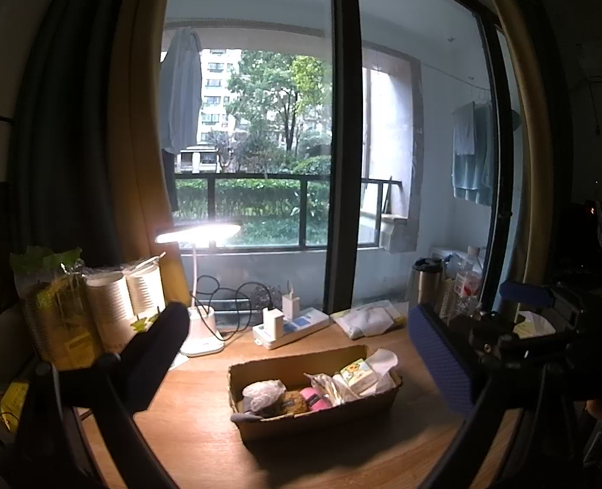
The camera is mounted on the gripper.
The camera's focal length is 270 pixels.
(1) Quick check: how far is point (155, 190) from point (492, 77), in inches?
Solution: Around 56.0 in.
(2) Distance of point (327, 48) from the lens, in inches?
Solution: It's about 26.3 in away.
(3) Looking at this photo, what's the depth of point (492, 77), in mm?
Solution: Around 811 mm.
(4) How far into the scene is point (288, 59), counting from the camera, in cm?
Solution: Estimated at 65.3 cm.
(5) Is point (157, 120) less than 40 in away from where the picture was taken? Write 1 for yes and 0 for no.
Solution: 1
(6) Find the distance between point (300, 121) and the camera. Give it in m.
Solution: Somewhere near 0.714 m.
